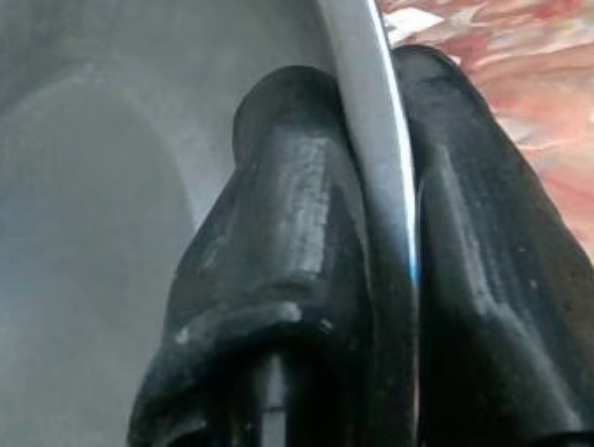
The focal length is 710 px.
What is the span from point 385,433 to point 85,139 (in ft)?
0.338

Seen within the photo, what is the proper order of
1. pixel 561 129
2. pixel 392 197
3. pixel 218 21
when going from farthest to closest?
pixel 561 129
pixel 218 21
pixel 392 197

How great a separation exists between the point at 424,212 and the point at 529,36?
0.464 metres

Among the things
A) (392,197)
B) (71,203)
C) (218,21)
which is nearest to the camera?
(392,197)

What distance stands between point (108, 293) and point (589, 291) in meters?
0.097

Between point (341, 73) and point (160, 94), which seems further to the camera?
point (160, 94)

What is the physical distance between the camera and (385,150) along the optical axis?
6.7cm

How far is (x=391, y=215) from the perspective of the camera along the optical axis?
0.066m

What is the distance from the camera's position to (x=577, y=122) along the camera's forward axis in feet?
1.181

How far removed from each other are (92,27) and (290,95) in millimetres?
88

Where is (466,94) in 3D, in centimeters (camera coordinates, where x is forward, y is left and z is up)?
(7.3, -1.8, 1.4)

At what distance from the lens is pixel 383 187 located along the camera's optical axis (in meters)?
0.067

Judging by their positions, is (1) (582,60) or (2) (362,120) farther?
(1) (582,60)

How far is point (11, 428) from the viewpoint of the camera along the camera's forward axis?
15.3 centimetres

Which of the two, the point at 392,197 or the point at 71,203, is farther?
the point at 71,203

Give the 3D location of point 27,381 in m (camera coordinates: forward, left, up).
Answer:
(0.152, 0.054, -0.032)

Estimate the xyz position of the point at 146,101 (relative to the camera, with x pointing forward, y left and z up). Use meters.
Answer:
(0.135, 0.028, 0.023)

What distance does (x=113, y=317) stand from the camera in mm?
135

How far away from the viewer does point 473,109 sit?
0.233ft

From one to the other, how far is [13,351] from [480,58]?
0.406m

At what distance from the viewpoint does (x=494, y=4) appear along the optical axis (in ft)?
1.879

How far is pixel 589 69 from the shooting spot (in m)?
0.404

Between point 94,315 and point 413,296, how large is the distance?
0.297 feet
